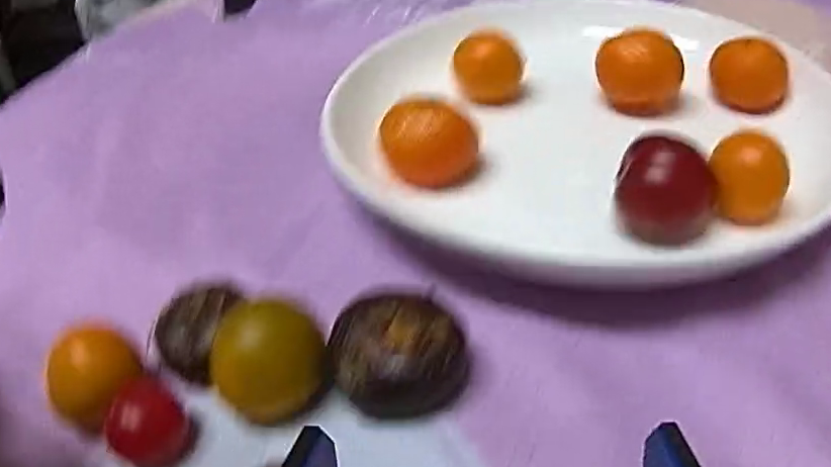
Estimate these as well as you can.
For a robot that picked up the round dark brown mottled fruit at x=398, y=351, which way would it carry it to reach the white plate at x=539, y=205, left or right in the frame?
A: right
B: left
A
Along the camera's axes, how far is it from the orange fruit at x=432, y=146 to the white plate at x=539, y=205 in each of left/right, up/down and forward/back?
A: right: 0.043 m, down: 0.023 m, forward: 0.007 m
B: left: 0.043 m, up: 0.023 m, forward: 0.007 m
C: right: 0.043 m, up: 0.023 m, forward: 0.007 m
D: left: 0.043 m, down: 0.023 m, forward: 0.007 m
A
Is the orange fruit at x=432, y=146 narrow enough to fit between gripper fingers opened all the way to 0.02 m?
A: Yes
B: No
B
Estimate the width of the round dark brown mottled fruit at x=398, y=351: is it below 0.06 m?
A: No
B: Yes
B
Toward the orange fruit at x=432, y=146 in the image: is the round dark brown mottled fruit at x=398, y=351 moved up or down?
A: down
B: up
B
